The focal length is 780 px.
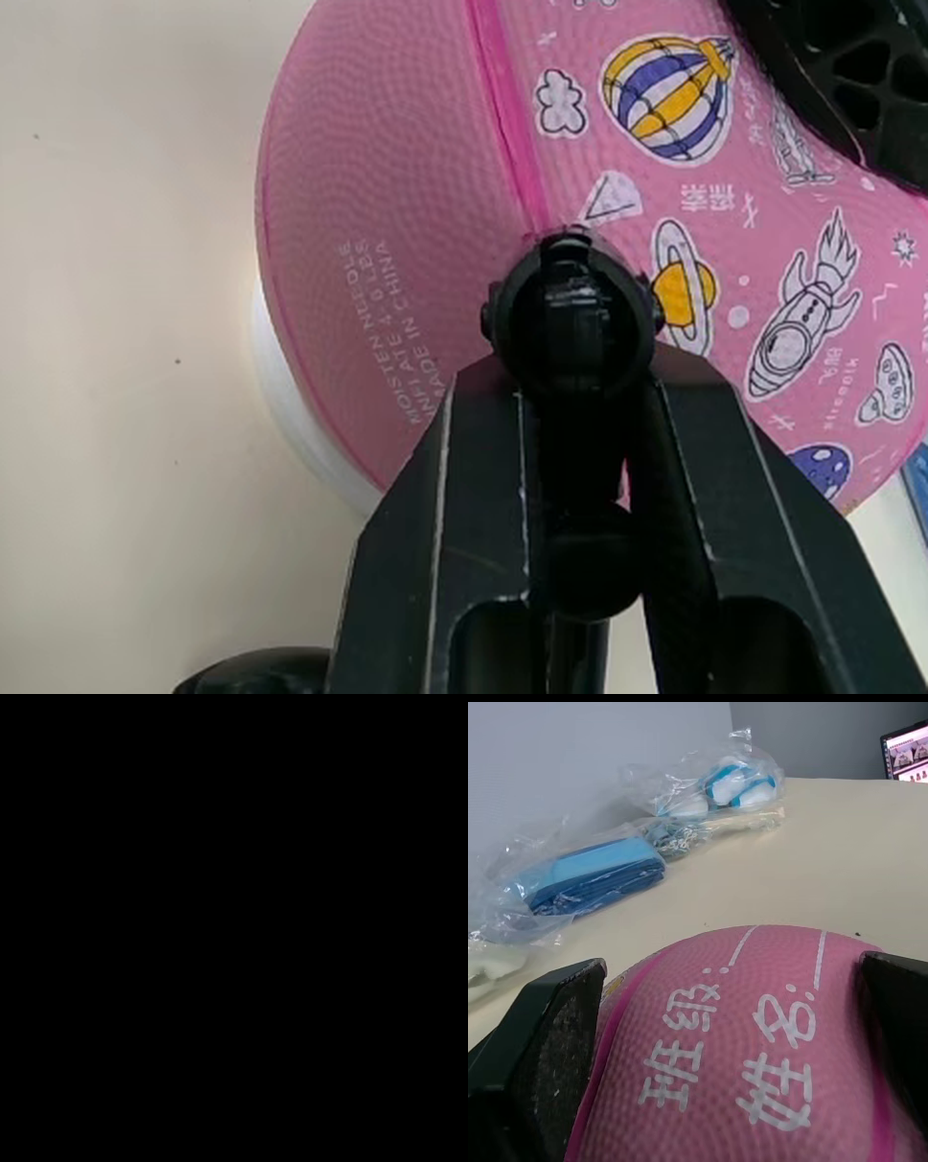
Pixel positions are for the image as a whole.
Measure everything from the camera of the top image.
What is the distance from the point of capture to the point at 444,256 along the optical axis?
0.367ft

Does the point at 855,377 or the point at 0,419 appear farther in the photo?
the point at 0,419

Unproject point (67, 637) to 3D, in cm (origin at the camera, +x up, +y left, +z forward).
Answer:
(-5.9, 8.1, 16.3)

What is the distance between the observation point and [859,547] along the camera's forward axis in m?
0.063

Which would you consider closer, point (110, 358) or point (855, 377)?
point (855, 377)

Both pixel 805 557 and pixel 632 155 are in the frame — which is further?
pixel 632 155

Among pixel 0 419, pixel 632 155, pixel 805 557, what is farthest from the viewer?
pixel 0 419

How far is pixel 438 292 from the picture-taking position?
0.374 ft

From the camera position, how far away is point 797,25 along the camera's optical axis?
0.107 m

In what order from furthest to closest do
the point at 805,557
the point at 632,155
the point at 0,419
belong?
the point at 0,419 > the point at 632,155 > the point at 805,557

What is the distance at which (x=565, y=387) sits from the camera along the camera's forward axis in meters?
0.080

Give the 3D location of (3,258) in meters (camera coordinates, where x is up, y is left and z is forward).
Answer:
(0.021, 0.107, 0.184)

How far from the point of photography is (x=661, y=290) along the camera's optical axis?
0.104 meters

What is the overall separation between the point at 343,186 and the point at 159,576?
0.106 metres

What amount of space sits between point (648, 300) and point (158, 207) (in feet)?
0.564

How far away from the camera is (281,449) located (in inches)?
8.25

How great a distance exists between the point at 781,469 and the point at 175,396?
163 mm

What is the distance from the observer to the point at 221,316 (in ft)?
0.704

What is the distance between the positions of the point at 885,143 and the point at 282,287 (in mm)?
103

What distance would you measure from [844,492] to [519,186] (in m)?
0.080

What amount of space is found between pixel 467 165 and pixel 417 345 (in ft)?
0.094

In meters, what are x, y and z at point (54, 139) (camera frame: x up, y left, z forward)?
(0.054, 0.106, 0.204)

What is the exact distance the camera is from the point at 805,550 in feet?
0.204
